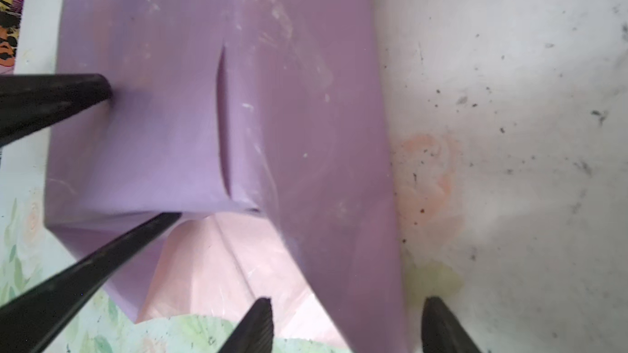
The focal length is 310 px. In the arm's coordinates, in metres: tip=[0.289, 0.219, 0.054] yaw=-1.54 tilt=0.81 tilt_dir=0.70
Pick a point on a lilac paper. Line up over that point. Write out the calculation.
Lilac paper: at (217, 9)
Where the gripper would land: (350, 312)
Offset right in the image ≈ -0.021 m
Offset up in the image ≈ 0.085 m
Image right, in the arm's axes = (cos(yaw), sin(yaw)) = (cos(-1.54), sin(-1.54)) = (0.031, -1.000)
Image up, in the arm's axes = (-sin(yaw), cos(yaw)) = (1.000, 0.031)
Move = offset right * image right + offset up * image up = -0.021 * (0.031, -1.000) + 0.085 * (1.000, 0.031) = (0.084, 0.024) m
Goal = tip + move = (0.289, 0.219) + (0.084, 0.024) = (0.373, 0.243) m
Length of the move = sqrt(0.084^2 + 0.024^2) = 0.087 m
Lined up already (within 0.02 m)? 0.087 >= 0.02, so no
